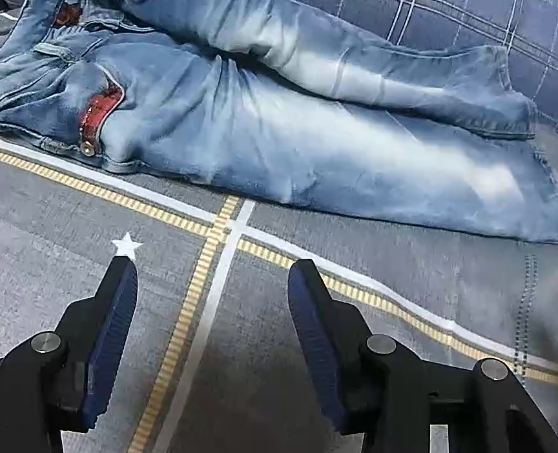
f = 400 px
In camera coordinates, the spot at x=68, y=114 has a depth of 20.6cm.
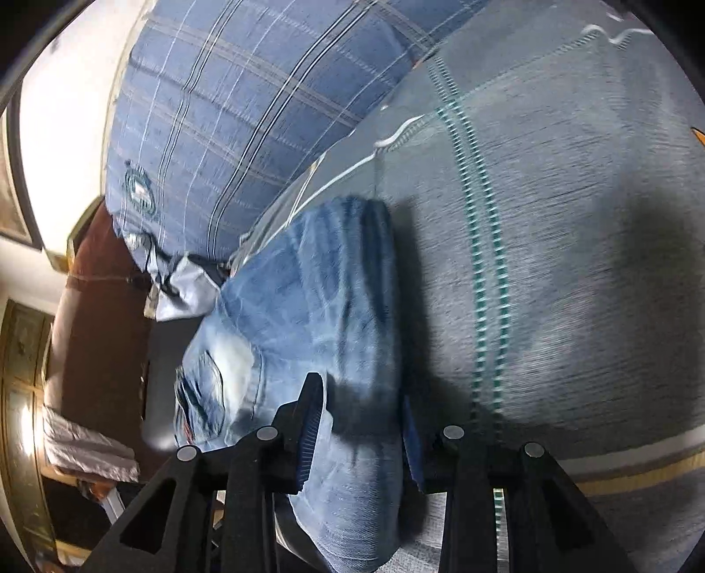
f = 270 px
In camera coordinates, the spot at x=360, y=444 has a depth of 10.2cm.
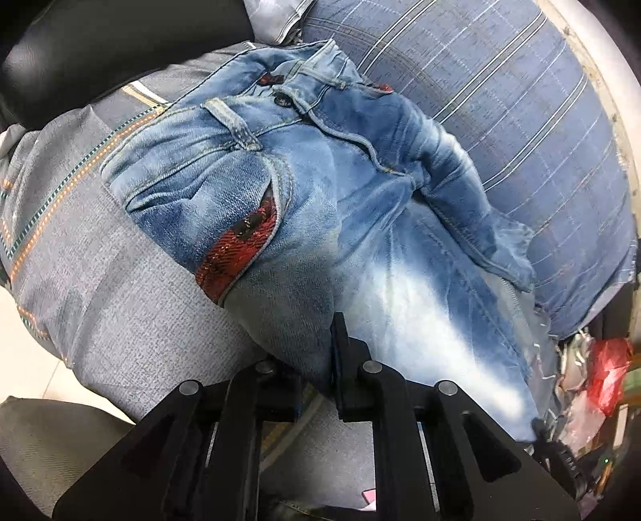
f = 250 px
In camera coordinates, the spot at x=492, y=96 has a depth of 26.4cm.
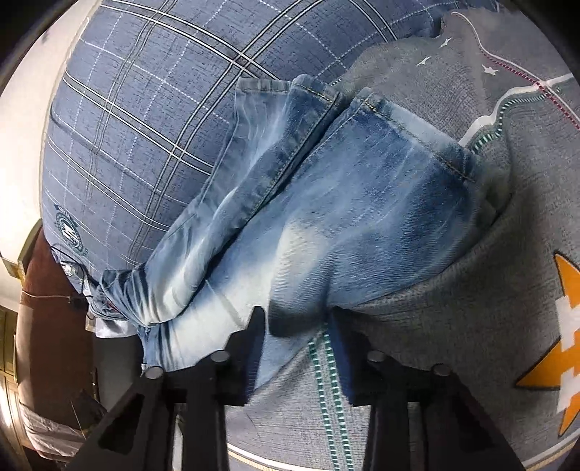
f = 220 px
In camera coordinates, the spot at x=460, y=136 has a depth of 8.3cm.
